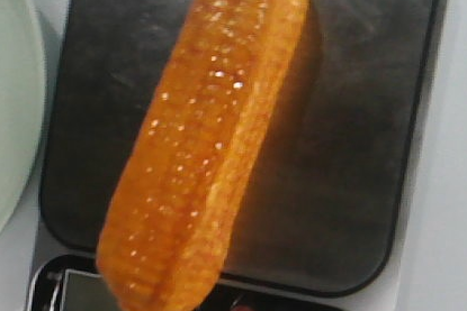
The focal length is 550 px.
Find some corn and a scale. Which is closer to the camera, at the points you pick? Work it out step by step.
Corn: pixel (163, 244), depth ≈ 17.1 cm
Scale: pixel (316, 247), depth ≈ 19.8 cm
Comparison: 17.1 < 19.8
Closer: corn
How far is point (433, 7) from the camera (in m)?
0.190
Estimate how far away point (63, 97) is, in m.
0.227
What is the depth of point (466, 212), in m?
0.219
